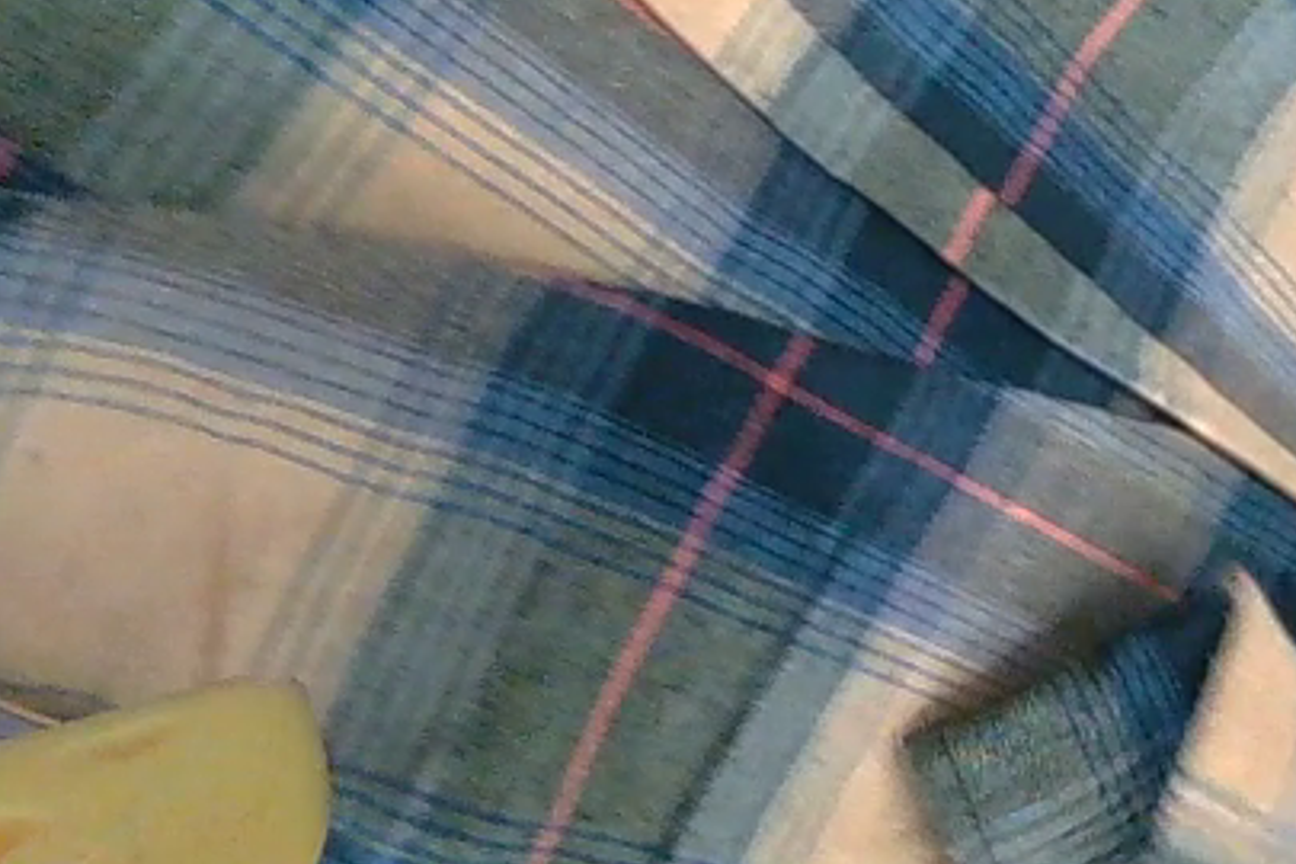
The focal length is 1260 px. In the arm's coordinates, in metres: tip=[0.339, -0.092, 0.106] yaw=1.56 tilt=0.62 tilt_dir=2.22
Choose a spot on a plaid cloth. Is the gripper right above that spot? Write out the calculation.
Plaid cloth: pixel (718, 164)
Where the gripper would land: (531, 499)
Gap right in the picture: about 0.031 m
Gap up in the picture: about 0.043 m
Picture right, in the arm's axes = (cos(yaw), sin(yaw)) = (cos(1.56), sin(1.56)) = (0.011, 1.000)
Picture up, in the arm's axes = (-sin(yaw), cos(yaw)) = (-1.000, 0.011)
Move = gap right * picture right + gap up * picture up = 0.031 * (0.011, 1.000) + 0.043 * (-1.000, 0.011) = (-0.043, 0.031) m
Target = tip + move = (0.339, -0.092) + (-0.043, 0.031) = (0.296, -0.061) m
Length of the move = sqrt((-0.043)^2 + 0.031^2) = 0.053 m
Lined up (within 0.02 m)? 0.053 >= 0.02, so no
